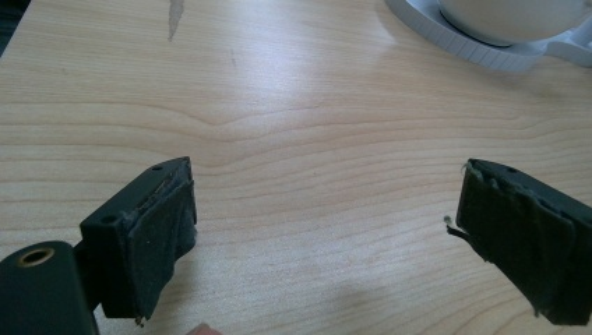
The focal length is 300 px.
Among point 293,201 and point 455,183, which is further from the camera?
point 455,183

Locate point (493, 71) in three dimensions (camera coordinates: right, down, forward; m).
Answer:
(0.172, -0.084, 0.262)

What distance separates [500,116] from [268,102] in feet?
0.563

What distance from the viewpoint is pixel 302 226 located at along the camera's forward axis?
0.403 feet

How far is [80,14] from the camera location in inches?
6.57

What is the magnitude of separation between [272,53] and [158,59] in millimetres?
68

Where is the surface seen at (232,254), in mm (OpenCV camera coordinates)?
(-23, 31, 109)

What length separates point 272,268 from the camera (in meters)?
0.109

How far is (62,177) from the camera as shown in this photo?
110 mm

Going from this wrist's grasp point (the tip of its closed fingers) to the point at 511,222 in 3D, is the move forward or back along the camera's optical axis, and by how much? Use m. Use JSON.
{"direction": "back", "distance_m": 0.039}

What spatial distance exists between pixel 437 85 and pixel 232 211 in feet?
0.596

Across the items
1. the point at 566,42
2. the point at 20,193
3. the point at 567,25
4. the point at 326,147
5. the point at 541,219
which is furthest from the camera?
the point at 566,42

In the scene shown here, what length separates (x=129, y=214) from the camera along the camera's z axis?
6.0 cm

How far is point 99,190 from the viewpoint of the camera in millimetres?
110

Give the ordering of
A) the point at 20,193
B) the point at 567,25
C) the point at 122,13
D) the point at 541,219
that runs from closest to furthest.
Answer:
the point at 541,219, the point at 20,193, the point at 122,13, the point at 567,25

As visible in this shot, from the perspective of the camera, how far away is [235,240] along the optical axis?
112 millimetres

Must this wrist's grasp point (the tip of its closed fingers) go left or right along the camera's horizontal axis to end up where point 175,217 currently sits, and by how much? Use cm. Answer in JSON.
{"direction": "left", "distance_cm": 4.1}

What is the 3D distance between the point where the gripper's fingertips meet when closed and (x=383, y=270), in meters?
0.042

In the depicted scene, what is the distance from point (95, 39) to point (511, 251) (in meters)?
0.200

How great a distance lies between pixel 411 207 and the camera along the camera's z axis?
0.144 metres

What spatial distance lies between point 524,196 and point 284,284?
0.077 metres

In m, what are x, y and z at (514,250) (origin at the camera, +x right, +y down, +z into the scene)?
(0.054, 0.021, 0.075)

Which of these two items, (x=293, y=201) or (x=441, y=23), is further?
(x=441, y=23)

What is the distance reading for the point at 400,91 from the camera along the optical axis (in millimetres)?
203

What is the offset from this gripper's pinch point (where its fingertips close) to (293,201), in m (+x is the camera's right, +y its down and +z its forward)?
(-0.011, 0.007, 0.016)
